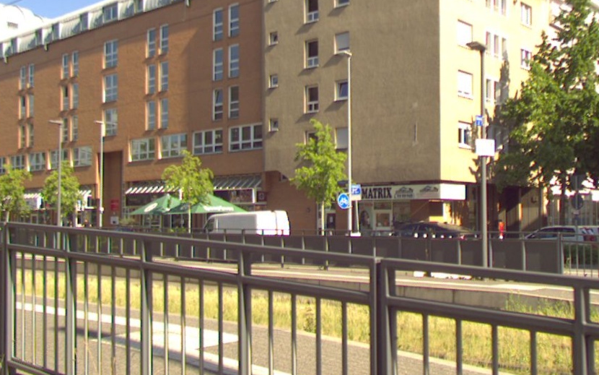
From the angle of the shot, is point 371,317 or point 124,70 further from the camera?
point 124,70

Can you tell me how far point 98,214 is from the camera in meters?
61.3

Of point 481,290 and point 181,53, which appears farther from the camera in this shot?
point 181,53

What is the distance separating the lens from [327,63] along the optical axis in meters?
42.8

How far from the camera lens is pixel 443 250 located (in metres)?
15.1

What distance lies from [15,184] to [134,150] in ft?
32.9

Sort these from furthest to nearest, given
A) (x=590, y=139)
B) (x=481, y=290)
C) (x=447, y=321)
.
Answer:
(x=590, y=139), (x=481, y=290), (x=447, y=321)

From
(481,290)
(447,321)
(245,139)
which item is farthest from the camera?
(245,139)

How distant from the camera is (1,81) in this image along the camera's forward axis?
72.3 metres

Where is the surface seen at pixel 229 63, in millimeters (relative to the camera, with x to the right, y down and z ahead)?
(-4832, -8339, 50029)

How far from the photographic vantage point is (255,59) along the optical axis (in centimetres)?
4798

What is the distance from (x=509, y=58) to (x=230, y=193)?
777 inches

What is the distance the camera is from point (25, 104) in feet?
226

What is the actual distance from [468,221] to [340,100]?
10.3 m

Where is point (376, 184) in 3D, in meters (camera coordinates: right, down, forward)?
(4.30, -0.14, 40.25)

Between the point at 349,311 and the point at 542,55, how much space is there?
3362cm

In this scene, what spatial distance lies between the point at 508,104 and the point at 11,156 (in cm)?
4958

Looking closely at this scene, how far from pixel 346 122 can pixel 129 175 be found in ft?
73.4

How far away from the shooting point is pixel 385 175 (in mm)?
39818

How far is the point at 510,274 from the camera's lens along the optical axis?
14.0 metres

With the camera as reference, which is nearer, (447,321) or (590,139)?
(447,321)

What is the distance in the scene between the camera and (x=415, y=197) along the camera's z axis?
127ft

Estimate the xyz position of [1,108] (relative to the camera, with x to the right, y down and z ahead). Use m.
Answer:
(-29.68, -7.70, 72.03)
